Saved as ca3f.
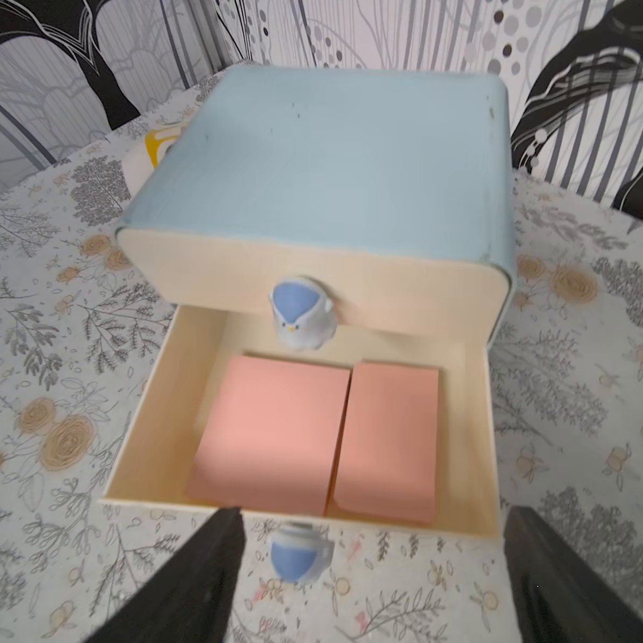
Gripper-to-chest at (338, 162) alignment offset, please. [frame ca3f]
Move 1.8 cm left and 7.5 cm up to align with the chest at (338, 162).
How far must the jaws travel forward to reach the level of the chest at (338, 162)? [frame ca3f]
11.4 cm from the fingertips.
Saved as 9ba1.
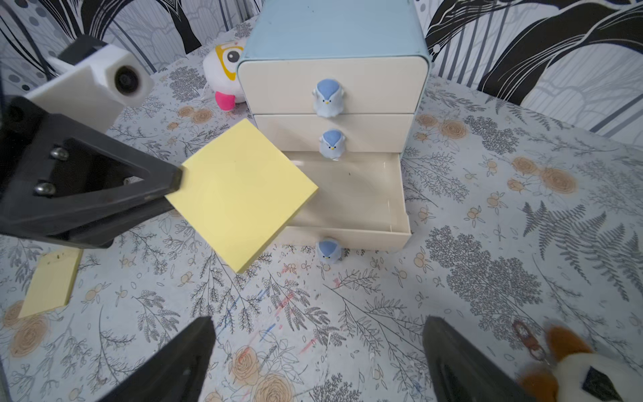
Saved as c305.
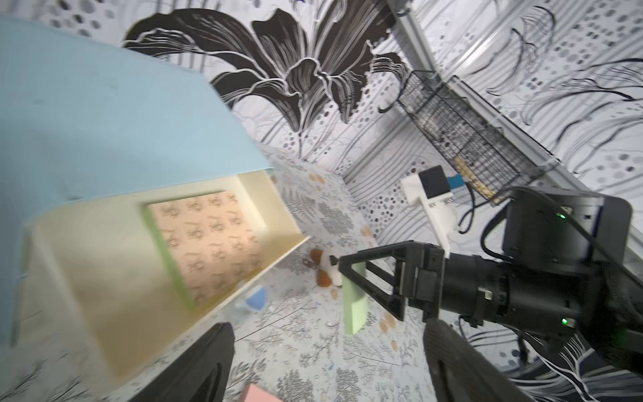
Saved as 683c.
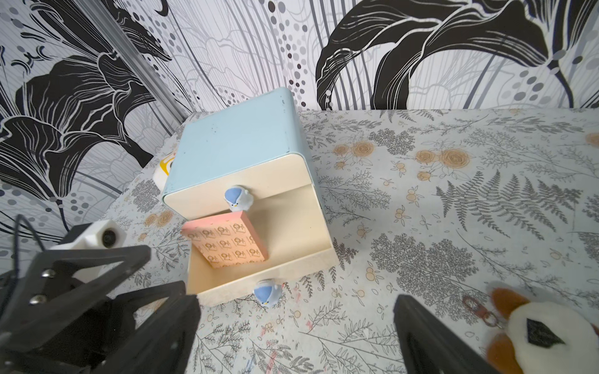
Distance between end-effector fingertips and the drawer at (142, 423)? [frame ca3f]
It's 13.9 cm.
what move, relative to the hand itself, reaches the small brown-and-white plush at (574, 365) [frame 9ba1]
About 21.5 cm right, 11.3 cm down and 5.1 cm forward.
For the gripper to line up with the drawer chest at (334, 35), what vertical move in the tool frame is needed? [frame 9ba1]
Target offset 12.3 cm up.
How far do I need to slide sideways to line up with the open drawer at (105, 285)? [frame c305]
My estimate is 13.0 cm left.
